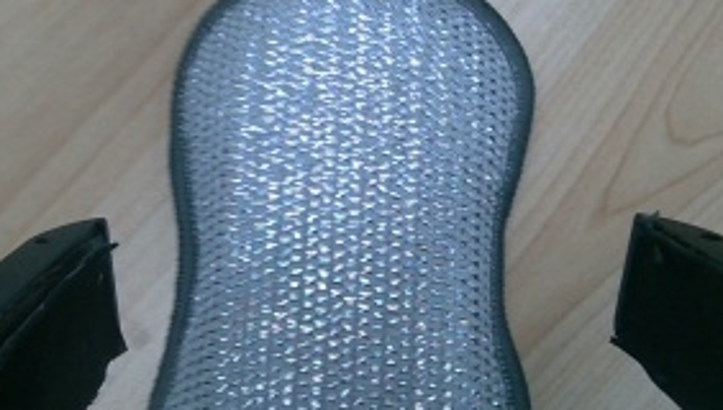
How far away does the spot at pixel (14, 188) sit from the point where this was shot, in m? 0.160 m
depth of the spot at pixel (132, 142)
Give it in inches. 6.4 in
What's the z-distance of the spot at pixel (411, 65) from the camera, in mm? 151 mm
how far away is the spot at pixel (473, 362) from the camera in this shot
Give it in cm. 14.0 cm
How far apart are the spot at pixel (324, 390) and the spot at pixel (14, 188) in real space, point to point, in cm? 11.3 cm
